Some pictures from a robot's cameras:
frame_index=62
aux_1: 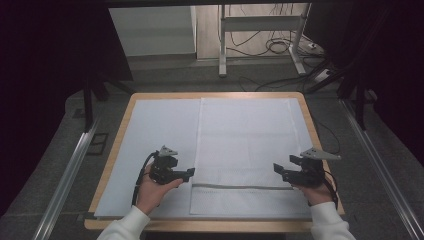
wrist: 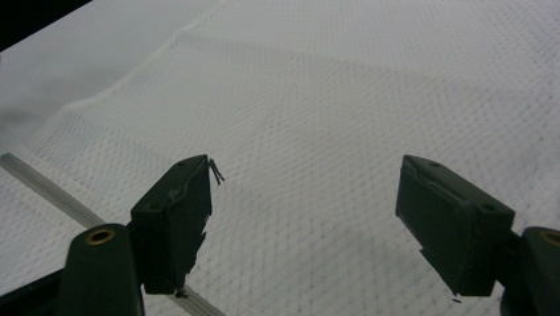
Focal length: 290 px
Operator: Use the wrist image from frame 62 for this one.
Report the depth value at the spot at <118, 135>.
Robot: 26.4 centimetres
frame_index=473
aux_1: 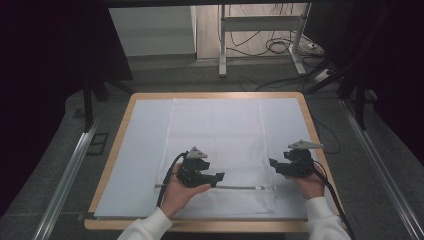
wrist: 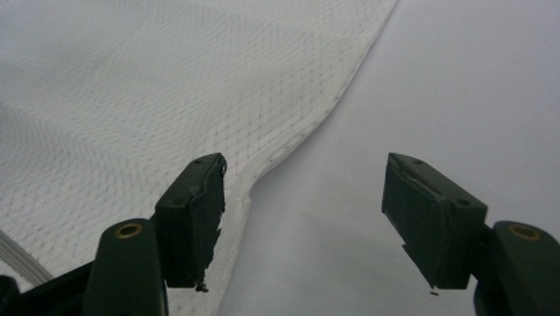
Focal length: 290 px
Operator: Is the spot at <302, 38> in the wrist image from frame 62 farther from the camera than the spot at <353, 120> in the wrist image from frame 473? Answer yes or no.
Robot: yes
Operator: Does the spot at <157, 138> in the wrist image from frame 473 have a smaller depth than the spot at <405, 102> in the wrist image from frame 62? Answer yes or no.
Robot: yes
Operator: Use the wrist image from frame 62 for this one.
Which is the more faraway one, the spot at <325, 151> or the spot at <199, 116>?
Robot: the spot at <199, 116>
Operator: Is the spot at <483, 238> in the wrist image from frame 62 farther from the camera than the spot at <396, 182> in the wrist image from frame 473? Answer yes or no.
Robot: no
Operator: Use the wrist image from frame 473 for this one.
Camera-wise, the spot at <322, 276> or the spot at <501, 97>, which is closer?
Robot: the spot at <322, 276>
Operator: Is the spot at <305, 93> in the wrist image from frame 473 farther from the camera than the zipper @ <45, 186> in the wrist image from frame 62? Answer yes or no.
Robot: no
